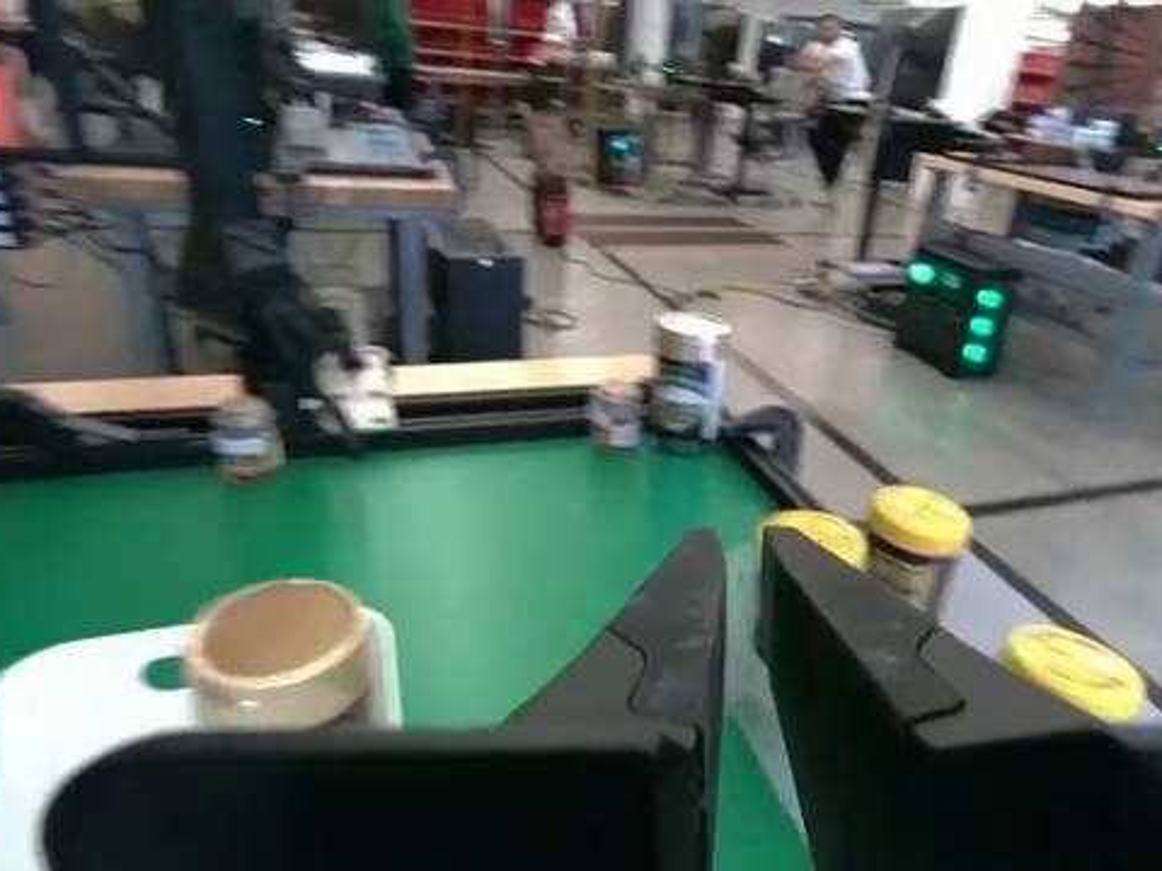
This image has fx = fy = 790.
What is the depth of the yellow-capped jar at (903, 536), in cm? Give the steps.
Physical span ≈ 4.6 cm
Edge pixels: (870, 520), (954, 562)
Apparent span = √((954 - 870)² + (562 - 520)²) = 94 px
Depth = focal length × physical span / apparent span = 790 × 4.6 / 94 = 38.7 cm
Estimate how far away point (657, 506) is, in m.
0.60
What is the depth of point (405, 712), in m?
0.40
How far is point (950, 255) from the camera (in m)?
3.38
